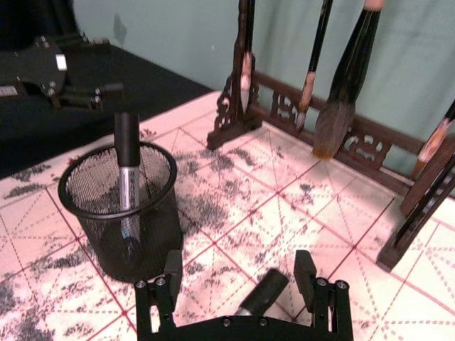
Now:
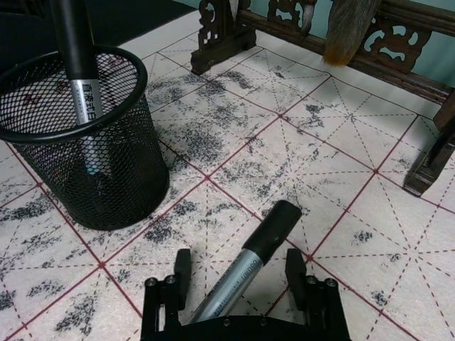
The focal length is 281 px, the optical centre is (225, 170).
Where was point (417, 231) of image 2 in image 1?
[385, 303]
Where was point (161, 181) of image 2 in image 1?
[176, 244]
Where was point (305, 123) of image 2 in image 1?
[298, 200]
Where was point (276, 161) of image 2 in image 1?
[271, 232]
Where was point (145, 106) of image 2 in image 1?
[173, 190]
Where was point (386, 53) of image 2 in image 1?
[360, 153]
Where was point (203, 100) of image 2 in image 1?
[215, 174]
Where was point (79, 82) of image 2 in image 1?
[126, 168]
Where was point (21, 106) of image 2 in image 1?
[82, 183]
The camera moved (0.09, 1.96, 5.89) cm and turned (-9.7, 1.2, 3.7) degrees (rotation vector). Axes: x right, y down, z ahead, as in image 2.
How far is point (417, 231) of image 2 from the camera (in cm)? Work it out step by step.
In image 1: (385, 303)
Lens distortion: small
Corrected for the turn = (385, 303) rotated by (9.7, -1.2, -3.7) degrees = (374, 238)
Disparity in x = 374 - 417 = -43 px
Pixels from centre = 374 - 225 = 149 px
Depth = (focal length * move right - pixels from centre * move ahead) / disparity = (281 * 0.09 - 149 * 5.89) / (-43) = (25.29 - 877.61) / (-43) = -852.32 / (-43) = 19.8 cm
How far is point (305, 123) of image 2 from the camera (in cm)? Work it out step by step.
In image 1: (298, 200)
Lens distortion: small
Corrected for the turn = (298, 200) rotated by (9.7, -1.2, -3.7) degrees = (292, 148)
Disparity in y = 148 - 123 = 25 px
Pixels from centre = 148 - 170 = -22 px
Depth = (focal length * move down - pixels from centre * move ahead) / disparity = (281 * 1.96 - (-22) * 5.89) / 25 = (550.76 - (-129.58)) / 25 = 680.34 / 25 = 27.2 cm
